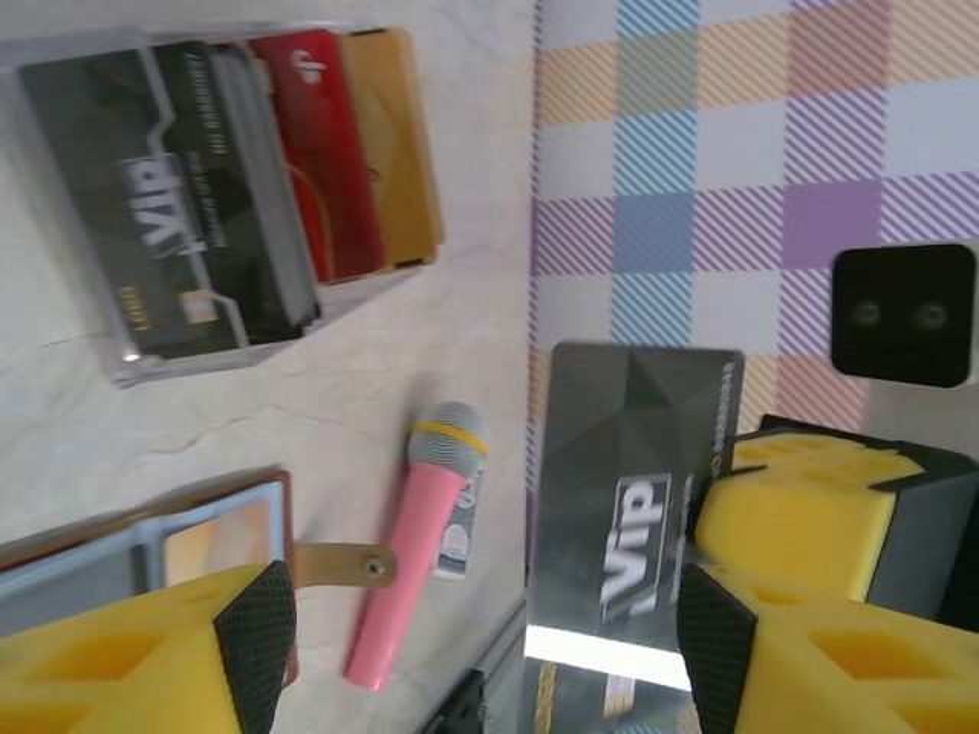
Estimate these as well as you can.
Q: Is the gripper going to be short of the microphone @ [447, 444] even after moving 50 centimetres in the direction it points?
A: Nope.
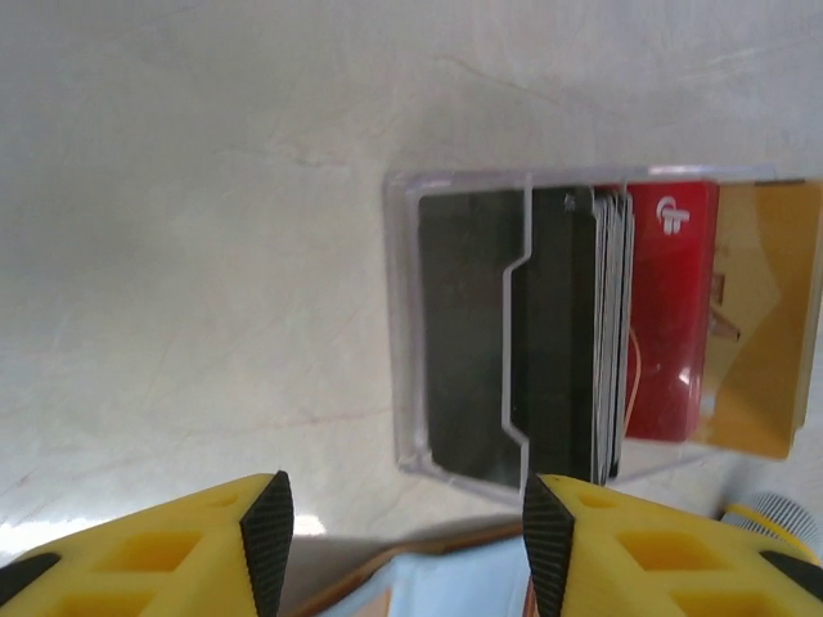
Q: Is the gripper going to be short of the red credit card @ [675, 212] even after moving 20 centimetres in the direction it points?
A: Nope.
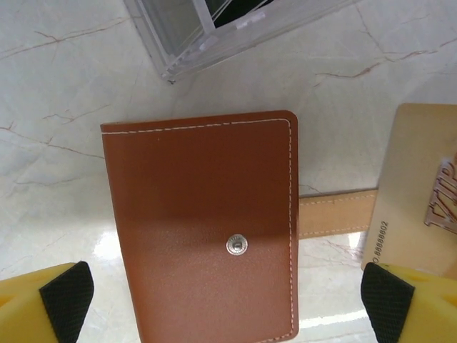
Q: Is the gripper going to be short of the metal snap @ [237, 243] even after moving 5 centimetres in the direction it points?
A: Nope.
